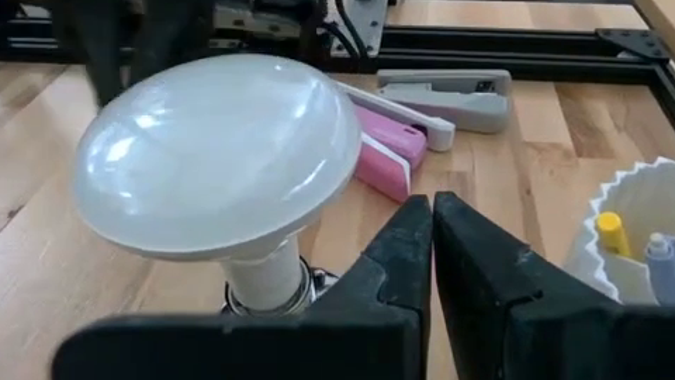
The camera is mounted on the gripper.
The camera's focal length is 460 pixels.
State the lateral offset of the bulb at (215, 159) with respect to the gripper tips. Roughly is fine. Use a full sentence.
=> Relative to the jaws, the side-to-side position of the bulb at (215, 159) is 6 cm left.
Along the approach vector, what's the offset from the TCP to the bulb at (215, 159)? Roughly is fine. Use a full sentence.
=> The approach depth from the fingertips to the bulb at (215, 159) is about 3 cm.
